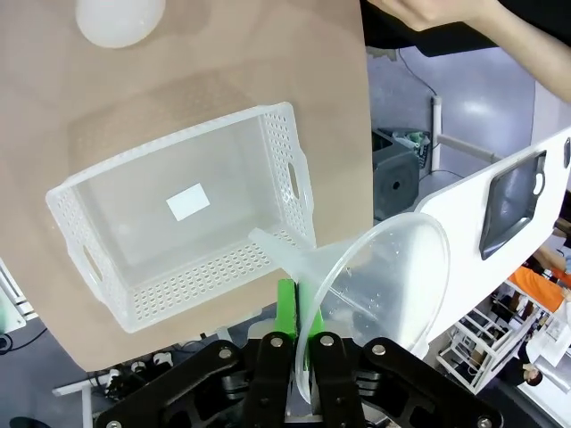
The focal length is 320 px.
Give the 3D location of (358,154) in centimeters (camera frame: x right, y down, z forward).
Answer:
(11.6, -10.5, 51.5)

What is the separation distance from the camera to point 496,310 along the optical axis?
2583 millimetres

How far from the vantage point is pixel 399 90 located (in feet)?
5.203

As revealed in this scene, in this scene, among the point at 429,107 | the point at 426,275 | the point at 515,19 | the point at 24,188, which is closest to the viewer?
the point at 426,275

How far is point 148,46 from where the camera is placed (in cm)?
31.7

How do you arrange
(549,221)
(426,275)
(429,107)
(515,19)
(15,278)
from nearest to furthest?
(426,275), (515,19), (15,278), (549,221), (429,107)

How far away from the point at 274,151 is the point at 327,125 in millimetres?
98

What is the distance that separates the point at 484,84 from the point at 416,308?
95.94 inches

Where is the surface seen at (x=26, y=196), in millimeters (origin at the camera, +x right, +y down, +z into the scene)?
(-326, -28, 313)

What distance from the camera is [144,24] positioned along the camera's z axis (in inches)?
10.68

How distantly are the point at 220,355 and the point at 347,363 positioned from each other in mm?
42

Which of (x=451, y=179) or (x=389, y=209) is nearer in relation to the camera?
(x=389, y=209)

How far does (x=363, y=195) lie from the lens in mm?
555

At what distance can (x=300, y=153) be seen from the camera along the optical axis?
379mm

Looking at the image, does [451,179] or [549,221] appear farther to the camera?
[451,179]

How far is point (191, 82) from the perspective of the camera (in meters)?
0.359

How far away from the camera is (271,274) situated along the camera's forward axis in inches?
21.04

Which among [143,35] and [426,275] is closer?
[426,275]

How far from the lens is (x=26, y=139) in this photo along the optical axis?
0.948 feet

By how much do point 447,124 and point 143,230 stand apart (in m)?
2.004

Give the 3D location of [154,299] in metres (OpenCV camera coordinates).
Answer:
(-0.182, 0.111, 0.414)

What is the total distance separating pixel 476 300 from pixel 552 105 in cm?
313.9

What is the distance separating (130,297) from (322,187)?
13.21 inches
